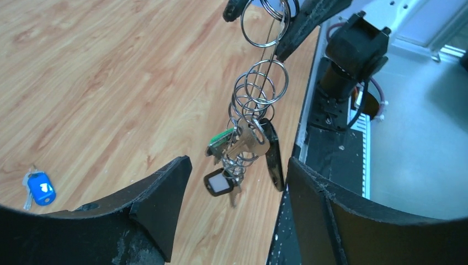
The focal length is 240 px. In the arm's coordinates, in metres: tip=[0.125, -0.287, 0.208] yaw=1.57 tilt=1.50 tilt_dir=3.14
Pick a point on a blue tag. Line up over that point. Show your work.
Blue tag: pixel (40, 185)
Where the gripper would land: (220, 235)
Error right in the image ≈ -0.239 m
Error up in the image ≈ 0.050 m
Image right, in the arm's axes = (cos(yaw), sin(yaw)) = (cos(1.57), sin(1.57)) = (0.001, 1.000)
Image up, in the arm's axes = (-sin(yaw), cos(yaw)) = (-1.000, 0.001)
Move = error right × image right + error up × image up = -0.239 × (0.001, 1.000) + 0.050 × (-1.000, 0.001) = (-0.050, -0.239) m
Target = tip + move = (0.125, -0.287) + (-0.050, -0.239) = (0.075, -0.526) m
Length of the move = √((-0.050)² + (-0.239)²) = 0.244 m
Already lined up (within 0.02 m)? 0.244 ≥ 0.02, so no
